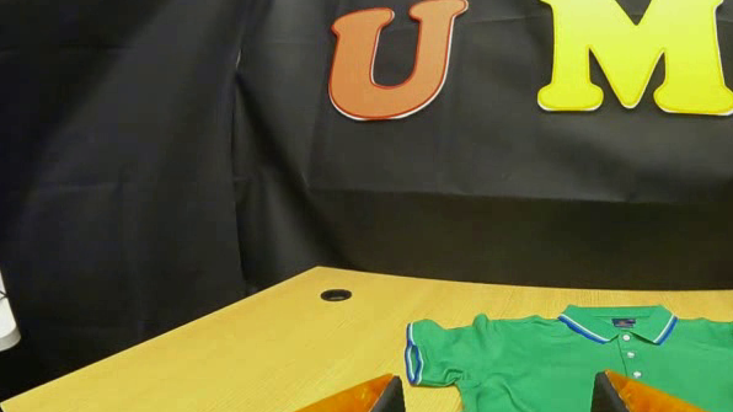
In terms of distance to the camera, between the surface at (402,237) and the surface at (268,383) the larger belongs to the surface at (402,237).
The scene depth at the wooden counter at (217,372) is 411 millimetres.
The range offset of the surface at (349,276) beyond the surface at (301,314) is 172 millimetres.
The vector from the surface at (268,383) to the wooden counter at (217,372) has a length of 77 millimetres.
From where the picture was taken, the surface at (437,292) is about 631 millimetres away.
The surface at (306,53) sits 807 millimetres from the camera.
